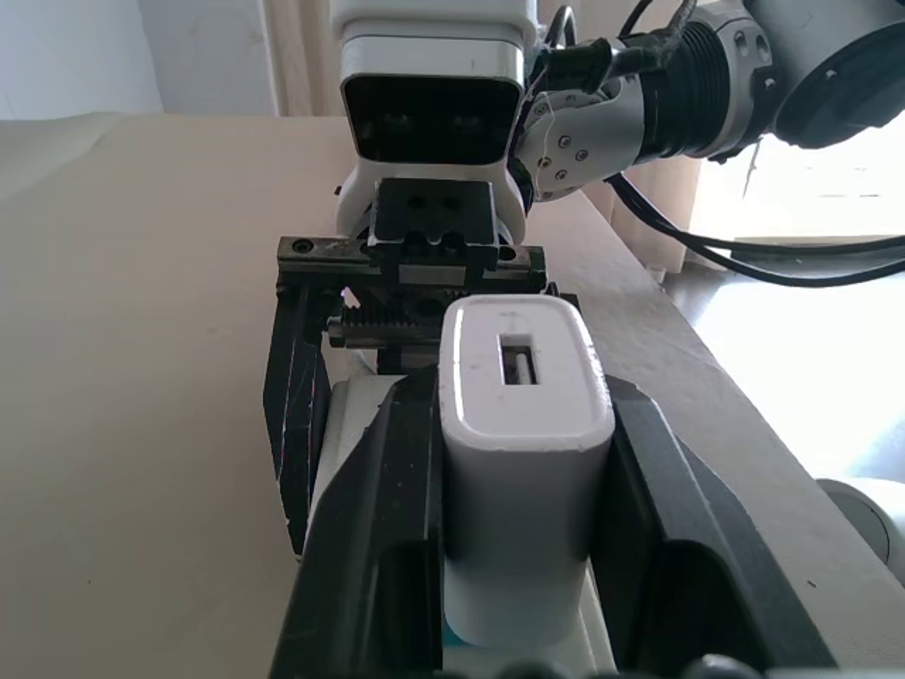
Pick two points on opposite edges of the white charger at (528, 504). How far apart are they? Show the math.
Real span ≈ 5.9 cm
Edges: (523, 296), (533, 649)
Span in the image = √((533 − 523)² + (649 − 296)²) = 353 px
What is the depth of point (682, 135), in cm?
25.6
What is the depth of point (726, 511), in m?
0.06
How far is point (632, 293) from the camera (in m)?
0.29
